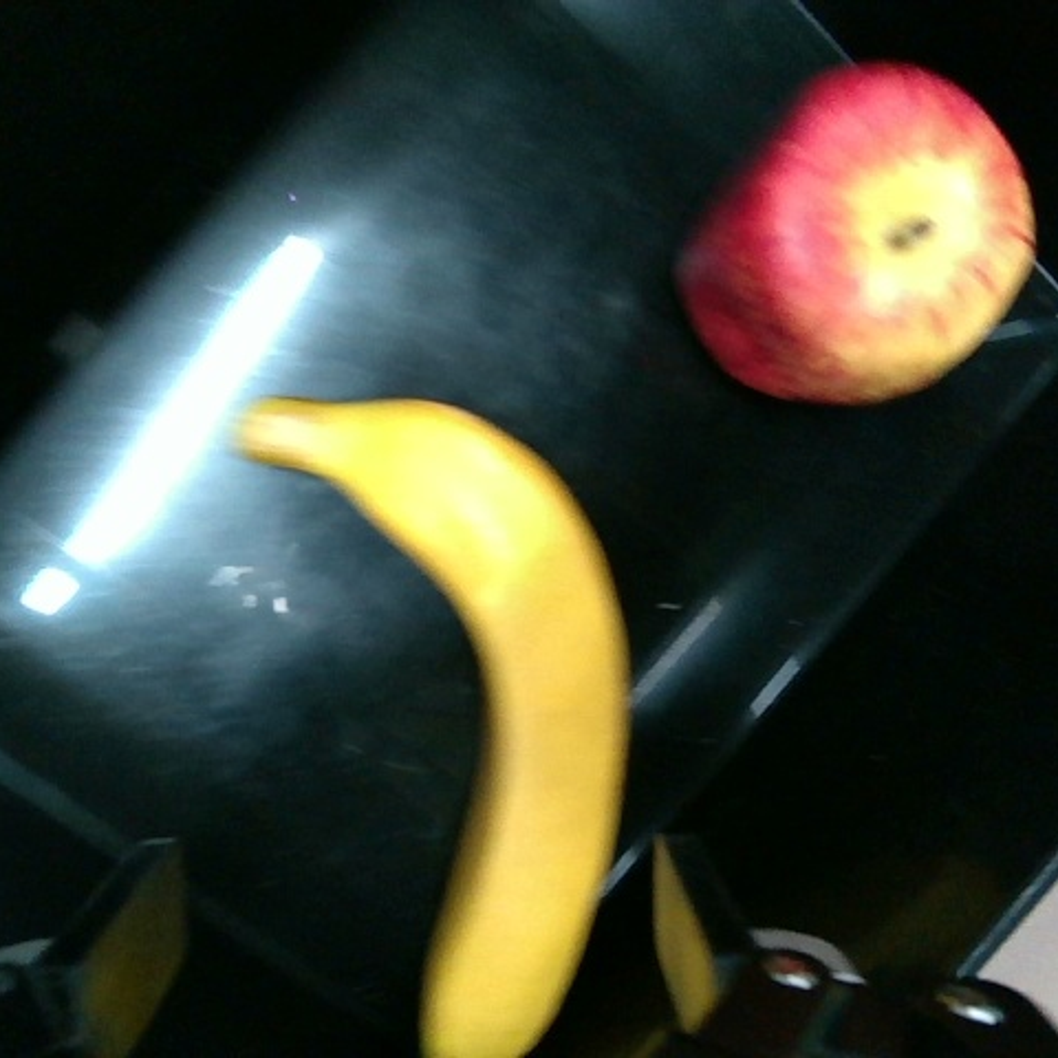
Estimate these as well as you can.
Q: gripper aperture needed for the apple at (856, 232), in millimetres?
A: about 62 millimetres
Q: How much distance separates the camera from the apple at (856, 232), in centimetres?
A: about 17.0 centimetres
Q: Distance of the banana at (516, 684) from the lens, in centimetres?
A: about 18.4 centimetres
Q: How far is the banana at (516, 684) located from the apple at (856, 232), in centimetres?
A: about 11.5 centimetres
